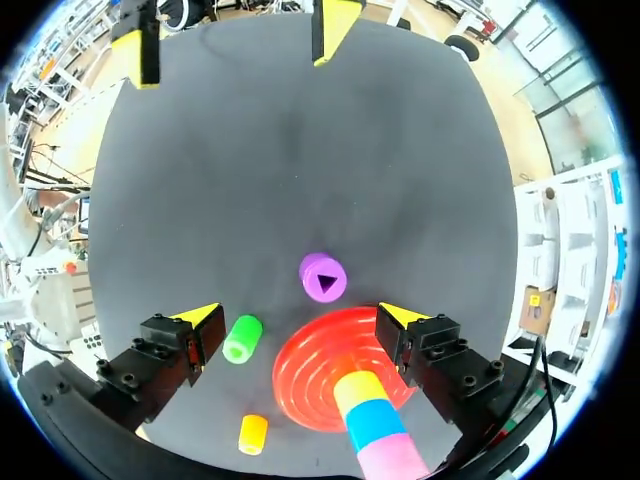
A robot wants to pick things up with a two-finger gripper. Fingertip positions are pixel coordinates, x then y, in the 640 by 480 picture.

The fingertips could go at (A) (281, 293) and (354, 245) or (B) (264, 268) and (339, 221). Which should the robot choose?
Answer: A

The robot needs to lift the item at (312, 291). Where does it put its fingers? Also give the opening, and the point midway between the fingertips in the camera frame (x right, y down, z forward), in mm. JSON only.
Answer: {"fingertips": [[294, 289], [346, 256]], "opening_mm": 51, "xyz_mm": [10, 33, 173]}

